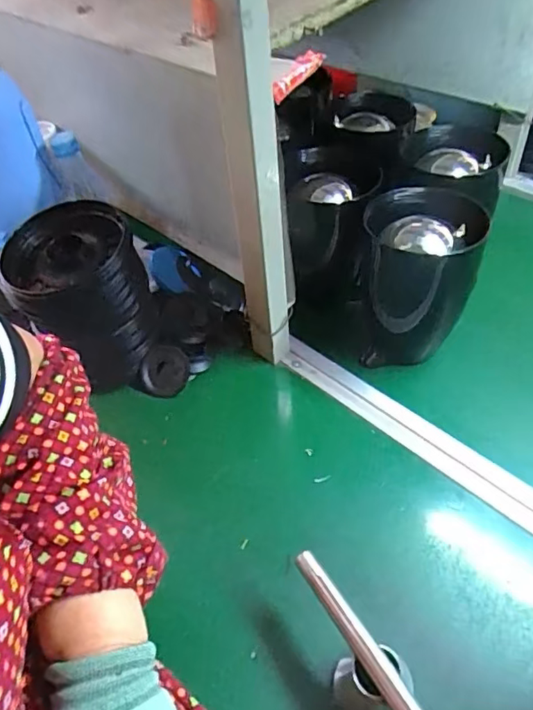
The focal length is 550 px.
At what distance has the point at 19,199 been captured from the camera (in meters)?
0.68

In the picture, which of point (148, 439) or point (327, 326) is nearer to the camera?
point (148, 439)

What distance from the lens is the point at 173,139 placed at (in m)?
0.68

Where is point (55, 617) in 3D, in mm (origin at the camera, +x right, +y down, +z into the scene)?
(-129, 160, 334)

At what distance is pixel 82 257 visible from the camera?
0.60m

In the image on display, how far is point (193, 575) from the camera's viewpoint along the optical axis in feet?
1.68

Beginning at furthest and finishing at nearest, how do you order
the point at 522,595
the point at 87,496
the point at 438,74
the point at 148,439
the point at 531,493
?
the point at 438,74, the point at 148,439, the point at 531,493, the point at 522,595, the point at 87,496

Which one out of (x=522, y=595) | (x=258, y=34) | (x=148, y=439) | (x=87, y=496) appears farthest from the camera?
(x=148, y=439)

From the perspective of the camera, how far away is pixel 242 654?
0.47m

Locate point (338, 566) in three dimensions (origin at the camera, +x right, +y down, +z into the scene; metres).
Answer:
(0.068, 0.199, 0.515)

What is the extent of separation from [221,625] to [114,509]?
177 millimetres

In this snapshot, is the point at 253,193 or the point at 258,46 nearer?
the point at 258,46

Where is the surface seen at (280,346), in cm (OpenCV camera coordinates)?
(1.8, -1.1, 68.2)

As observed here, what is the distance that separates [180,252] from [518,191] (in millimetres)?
569

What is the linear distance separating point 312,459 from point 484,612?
0.706ft

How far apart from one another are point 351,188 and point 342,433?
11.62 inches

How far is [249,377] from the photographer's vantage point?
677mm

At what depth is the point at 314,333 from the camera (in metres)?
0.80

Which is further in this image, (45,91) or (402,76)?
(402,76)

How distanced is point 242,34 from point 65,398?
0.31 metres

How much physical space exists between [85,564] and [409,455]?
37.1 cm

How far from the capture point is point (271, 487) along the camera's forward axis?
0.58 meters

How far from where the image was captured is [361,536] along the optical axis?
534 mm
